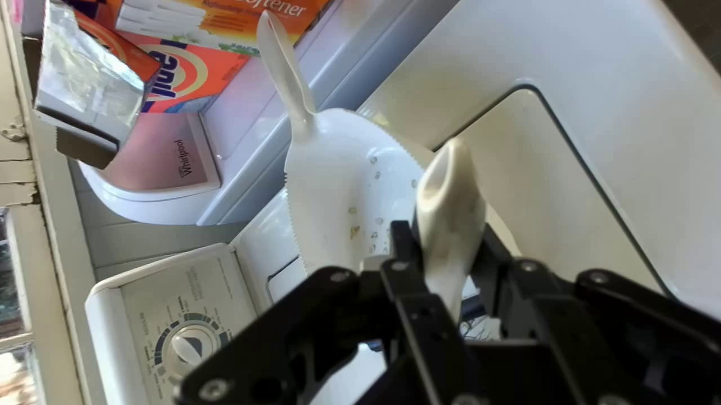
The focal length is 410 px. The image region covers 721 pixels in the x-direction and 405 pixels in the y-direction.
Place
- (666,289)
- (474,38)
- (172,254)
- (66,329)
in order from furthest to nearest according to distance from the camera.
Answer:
(172,254)
(66,329)
(474,38)
(666,289)

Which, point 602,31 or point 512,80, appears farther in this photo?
point 512,80

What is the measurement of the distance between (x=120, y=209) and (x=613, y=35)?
0.664 metres

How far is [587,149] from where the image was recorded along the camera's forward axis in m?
0.282

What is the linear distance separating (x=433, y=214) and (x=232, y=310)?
504mm

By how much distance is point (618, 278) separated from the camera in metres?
0.119

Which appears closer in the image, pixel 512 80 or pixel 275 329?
pixel 275 329

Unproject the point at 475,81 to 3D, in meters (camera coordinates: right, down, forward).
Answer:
(0.091, -0.100, 0.337)

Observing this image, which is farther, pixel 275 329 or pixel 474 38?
pixel 474 38

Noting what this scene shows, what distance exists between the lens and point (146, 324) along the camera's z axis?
551 millimetres

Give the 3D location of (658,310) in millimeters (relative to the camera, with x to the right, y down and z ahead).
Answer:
(75, 27, 105)

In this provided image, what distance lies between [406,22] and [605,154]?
0.831 feet

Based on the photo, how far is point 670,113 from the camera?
9.63 inches

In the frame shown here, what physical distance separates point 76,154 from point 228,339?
317mm

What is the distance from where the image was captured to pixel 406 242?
0.480 feet

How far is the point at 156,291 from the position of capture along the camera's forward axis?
0.567 metres

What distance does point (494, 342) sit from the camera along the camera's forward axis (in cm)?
9.8

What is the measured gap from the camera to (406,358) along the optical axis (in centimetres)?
8.8

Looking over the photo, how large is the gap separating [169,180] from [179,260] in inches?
4.99

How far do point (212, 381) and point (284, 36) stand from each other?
9.92 inches

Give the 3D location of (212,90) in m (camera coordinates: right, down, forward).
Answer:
(-0.222, -0.167, 0.605)

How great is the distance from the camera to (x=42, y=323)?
27.93 inches

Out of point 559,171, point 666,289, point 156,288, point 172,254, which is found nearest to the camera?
point 666,289
